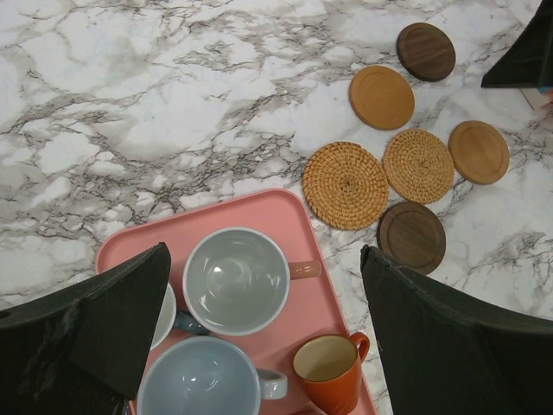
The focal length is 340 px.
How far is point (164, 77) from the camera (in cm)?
38.8
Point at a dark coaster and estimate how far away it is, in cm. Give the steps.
Pixel: (425, 47)
Edges: (403, 29), (448, 74)
Span in the image = sqrt((448 - 403)**2 + (74 - 29)**2) = 64 px
Actual span ~ 8.8 cm
Distance = focal length * actual span / span in the image = 340 * 8.8 / 64 = 46.8 cm
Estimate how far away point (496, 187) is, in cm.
45.0
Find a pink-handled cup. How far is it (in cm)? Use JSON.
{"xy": [237, 276], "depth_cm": 32.3}
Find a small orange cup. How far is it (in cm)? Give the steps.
Pixel: (327, 362)
Edges: (295, 373), (362, 373)
Span in the image = 362 - 295 = 67 px
Actual span ~ 6.1 cm
Distance = focal length * actual span / span in the image = 340 * 6.1 / 67 = 31.0 cm
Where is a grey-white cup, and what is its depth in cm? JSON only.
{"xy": [204, 376], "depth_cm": 29.4}
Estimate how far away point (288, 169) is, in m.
0.395
